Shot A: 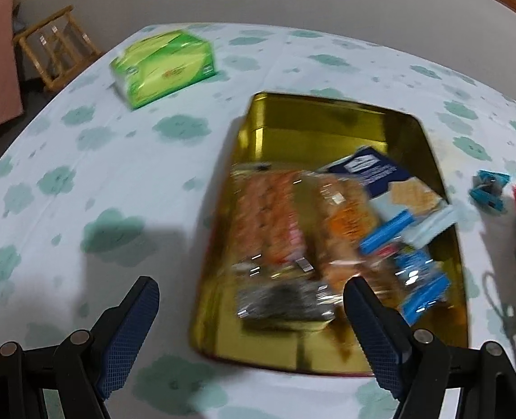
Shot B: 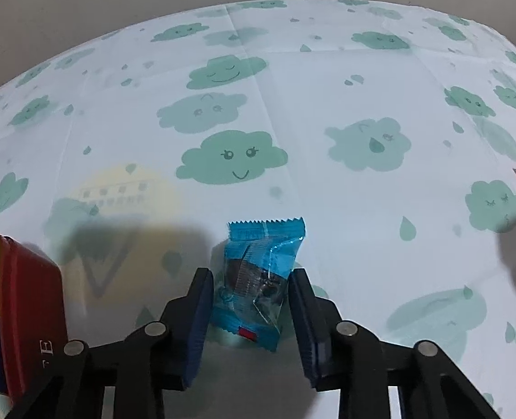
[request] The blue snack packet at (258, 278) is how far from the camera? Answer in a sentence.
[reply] I'd estimate 4.4 inches.
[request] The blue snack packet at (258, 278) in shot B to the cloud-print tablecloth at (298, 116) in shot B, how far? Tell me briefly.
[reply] About 4.8 inches apart.
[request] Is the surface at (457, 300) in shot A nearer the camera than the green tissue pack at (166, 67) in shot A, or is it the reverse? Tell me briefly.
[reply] Looks like the surface at (457, 300) in shot A.
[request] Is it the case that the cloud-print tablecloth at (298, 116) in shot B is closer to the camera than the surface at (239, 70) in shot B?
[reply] Yes
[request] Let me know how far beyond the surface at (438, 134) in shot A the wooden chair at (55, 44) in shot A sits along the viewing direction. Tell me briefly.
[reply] Close to 28.0 inches.
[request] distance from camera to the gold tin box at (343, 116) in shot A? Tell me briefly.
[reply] About 10.3 inches from the camera.
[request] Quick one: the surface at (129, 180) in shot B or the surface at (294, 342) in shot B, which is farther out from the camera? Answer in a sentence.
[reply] It's the surface at (129, 180) in shot B.
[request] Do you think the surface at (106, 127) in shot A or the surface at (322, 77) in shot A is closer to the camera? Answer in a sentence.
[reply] The surface at (106, 127) in shot A is nearer the lens.
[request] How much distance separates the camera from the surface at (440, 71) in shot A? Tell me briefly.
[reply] Around 16.4 inches.
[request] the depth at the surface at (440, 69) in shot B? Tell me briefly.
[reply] Around 8.7 inches.
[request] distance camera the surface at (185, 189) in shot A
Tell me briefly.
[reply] Somewhere near 9.9 inches.
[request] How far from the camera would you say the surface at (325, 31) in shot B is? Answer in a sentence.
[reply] The camera is 9.9 inches from the surface at (325, 31) in shot B.
